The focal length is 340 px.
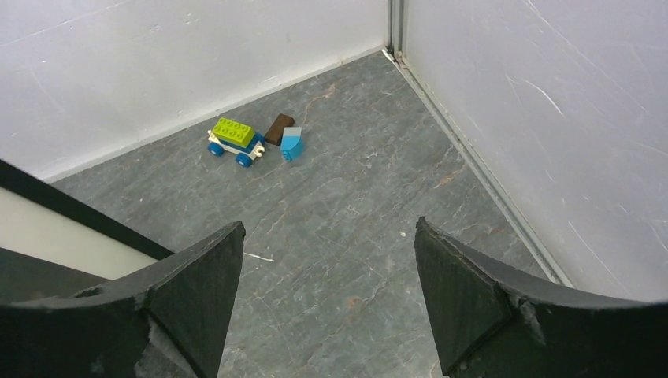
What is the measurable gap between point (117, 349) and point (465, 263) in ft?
0.275

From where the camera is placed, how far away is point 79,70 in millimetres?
546

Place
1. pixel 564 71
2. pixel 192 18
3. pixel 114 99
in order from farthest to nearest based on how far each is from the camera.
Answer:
pixel 114 99 > pixel 192 18 > pixel 564 71

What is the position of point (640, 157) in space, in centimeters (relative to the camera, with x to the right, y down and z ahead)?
(28.4, -3.0, 31.1)

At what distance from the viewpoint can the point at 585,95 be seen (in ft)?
1.116

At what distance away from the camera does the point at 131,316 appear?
66mm

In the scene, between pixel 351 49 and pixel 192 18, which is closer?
pixel 192 18

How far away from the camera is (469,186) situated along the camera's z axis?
0.534 m

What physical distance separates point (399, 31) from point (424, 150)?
0.274 meters

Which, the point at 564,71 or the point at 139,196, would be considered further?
the point at 139,196

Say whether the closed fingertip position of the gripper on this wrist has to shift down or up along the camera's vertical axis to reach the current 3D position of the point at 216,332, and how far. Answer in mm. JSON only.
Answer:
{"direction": "down", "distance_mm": 31}

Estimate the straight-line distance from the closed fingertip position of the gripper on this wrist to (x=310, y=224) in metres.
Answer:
0.397

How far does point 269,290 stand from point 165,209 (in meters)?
0.251

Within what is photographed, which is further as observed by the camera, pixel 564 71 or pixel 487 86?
pixel 487 86

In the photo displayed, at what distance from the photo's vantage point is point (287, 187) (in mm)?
580

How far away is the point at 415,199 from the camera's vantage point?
537mm

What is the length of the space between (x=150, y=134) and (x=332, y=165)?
38.1 cm

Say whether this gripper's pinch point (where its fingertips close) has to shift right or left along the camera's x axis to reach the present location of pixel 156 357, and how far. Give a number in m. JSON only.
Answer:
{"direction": "left", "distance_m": 0.037}

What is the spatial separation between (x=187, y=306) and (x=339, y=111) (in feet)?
1.908

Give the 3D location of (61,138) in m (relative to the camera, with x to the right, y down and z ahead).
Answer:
(-0.506, -0.096, 0.630)

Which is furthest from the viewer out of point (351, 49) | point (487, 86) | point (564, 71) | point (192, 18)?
point (351, 49)

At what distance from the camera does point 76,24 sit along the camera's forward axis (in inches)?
19.51

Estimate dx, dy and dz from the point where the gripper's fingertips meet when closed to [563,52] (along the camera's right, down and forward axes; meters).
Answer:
(0.239, -0.158, 0.196)

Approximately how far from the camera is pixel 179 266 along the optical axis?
92 mm

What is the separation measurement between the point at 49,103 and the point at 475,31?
0.689m

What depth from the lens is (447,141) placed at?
57.7cm

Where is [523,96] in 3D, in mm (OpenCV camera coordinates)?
(242, -118, 427)
